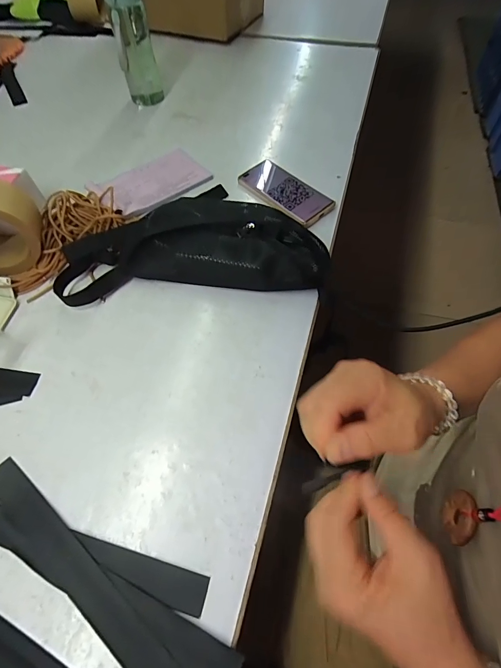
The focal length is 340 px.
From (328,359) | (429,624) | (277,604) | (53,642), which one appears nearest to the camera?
(429,624)

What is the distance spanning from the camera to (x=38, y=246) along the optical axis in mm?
473

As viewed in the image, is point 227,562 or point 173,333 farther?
point 173,333

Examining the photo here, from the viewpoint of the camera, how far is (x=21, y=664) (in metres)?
0.286

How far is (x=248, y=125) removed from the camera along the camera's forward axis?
80.6 cm

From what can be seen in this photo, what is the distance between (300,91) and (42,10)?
78.2cm

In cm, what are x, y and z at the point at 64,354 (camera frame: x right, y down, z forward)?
(-23.7, 2.6, 43.5)

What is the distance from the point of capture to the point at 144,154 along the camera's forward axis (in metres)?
0.712

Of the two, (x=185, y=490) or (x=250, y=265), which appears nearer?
(x=185, y=490)

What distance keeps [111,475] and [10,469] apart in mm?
109

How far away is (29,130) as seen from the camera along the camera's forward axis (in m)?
0.715

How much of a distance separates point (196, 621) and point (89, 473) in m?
0.174

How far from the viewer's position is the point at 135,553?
0.326 meters

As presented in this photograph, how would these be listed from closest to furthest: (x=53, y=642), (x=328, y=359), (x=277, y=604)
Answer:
(x=53, y=642) → (x=277, y=604) → (x=328, y=359)

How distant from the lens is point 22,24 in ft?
3.109

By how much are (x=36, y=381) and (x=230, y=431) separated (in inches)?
9.78

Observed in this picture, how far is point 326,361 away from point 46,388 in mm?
392

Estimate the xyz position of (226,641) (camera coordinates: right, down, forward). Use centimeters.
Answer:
(-2.1, 26.3, 29.1)

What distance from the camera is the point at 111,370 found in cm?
42.7

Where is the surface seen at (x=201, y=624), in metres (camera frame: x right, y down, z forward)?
(-0.043, 0.254, 0.298)

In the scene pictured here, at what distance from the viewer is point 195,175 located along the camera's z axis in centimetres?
59.8

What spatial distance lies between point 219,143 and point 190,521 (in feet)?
2.507

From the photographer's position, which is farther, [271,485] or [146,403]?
[146,403]
